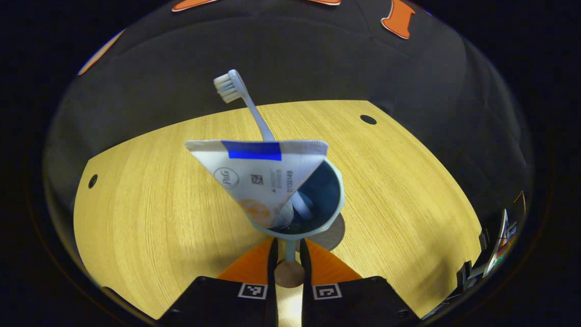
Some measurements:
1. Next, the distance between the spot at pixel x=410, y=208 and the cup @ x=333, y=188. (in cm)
~21.4 cm
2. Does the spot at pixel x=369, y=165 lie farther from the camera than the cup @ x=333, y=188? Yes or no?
Yes
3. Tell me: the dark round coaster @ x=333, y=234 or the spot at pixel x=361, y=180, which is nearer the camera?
Going with the dark round coaster @ x=333, y=234.
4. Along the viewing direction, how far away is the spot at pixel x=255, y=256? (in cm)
Roughly 9.7 cm from the viewpoint.
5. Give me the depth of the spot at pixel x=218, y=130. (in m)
It's roughly 0.357 m from the lens.
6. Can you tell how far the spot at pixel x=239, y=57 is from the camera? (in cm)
The depth is 30.8 cm.
